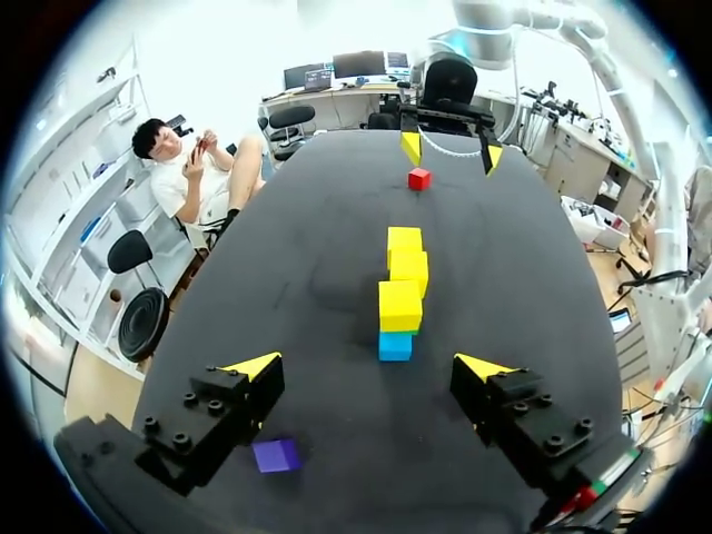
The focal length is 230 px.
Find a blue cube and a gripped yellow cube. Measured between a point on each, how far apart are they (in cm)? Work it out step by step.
Blue cube: at (394, 344), depth ≈ 20.7 cm
Gripped yellow cube: at (404, 238), depth ≈ 20.8 cm
Offset in the image plane ≈ 9.7 cm
Depth offset = 20.8 − 20.7 = 0.1 cm
Straight-line distance = √(offset in the image plane² + depth offset²) = √(9.7² + 0.1²) = 9.7 cm
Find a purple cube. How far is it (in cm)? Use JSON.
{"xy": [275, 456], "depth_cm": 14.5}
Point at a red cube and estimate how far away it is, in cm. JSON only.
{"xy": [418, 177], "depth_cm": 39.4}
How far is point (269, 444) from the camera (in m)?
0.152
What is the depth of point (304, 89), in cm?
209.2
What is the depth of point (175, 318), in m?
0.268
